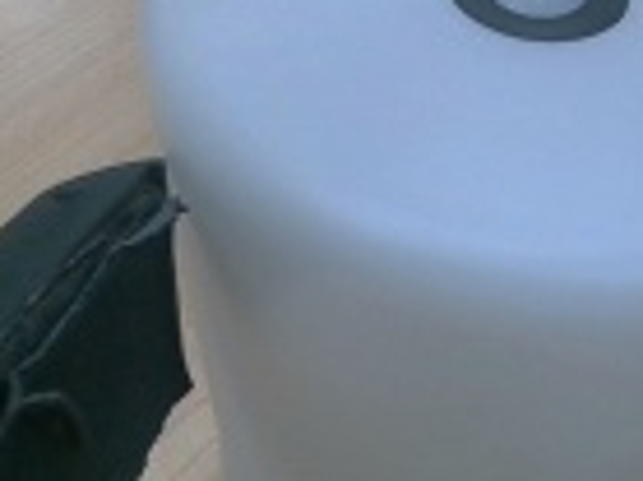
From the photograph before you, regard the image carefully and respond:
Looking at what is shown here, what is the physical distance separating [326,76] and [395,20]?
17 millimetres

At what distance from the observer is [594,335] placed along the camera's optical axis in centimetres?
7.8

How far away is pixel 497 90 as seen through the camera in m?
0.09

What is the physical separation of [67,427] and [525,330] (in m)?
0.03

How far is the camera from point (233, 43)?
0.271 feet

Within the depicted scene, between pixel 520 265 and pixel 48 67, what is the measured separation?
0.710 feet

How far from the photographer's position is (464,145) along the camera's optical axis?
74mm

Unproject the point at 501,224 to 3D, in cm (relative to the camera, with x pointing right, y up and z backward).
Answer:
(1.3, 0.1, -7.2)

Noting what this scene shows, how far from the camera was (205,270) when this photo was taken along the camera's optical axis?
9.1 centimetres

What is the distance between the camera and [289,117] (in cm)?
7.6

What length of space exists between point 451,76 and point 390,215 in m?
0.02

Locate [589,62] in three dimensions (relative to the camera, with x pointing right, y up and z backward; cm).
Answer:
(2.6, 1.7, -9.3)

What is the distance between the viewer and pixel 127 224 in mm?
87

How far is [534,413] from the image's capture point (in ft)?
0.26

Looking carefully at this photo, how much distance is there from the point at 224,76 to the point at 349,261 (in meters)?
0.02

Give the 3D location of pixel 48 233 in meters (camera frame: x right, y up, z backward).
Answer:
(-0.021, 0.001, -0.083)

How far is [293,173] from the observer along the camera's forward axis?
0.07 m

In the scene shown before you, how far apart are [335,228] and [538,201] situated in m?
0.01
